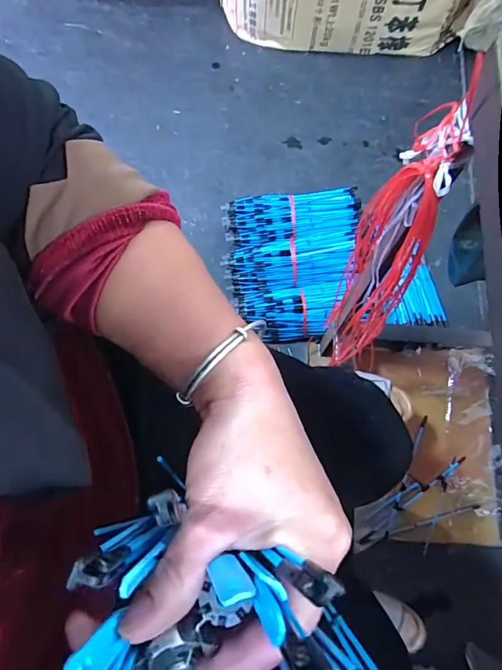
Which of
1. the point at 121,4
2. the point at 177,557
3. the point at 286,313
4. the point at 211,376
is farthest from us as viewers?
the point at 121,4

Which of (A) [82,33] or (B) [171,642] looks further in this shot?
(A) [82,33]

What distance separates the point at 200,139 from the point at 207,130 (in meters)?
0.035

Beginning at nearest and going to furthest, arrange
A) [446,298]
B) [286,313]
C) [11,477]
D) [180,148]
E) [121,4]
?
[11,477], [286,313], [446,298], [180,148], [121,4]

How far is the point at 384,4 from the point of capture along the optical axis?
116.9 centimetres

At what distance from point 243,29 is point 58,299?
1419mm

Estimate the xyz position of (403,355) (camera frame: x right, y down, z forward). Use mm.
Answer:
(375, 51, 1048)

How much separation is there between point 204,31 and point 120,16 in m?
0.295

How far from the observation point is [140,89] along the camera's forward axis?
53.50 inches

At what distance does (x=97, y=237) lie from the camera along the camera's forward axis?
0.210 m

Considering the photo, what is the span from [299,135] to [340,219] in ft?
1.233

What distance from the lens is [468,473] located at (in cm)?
96.7

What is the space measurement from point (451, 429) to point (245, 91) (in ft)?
3.619

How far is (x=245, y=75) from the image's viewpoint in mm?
1289

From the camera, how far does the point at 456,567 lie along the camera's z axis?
91.7cm

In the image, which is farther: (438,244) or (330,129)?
(330,129)

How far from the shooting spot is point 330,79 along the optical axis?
51.25 inches

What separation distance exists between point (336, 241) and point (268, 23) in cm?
76.8

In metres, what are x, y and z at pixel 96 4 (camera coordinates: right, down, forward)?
(-0.514, -1.095, 1.411)

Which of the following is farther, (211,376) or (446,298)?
(446,298)

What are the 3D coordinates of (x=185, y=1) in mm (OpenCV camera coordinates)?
(-215, -1097, 1399)

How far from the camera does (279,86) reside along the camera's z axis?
4.191 ft

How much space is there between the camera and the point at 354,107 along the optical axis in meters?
1.263
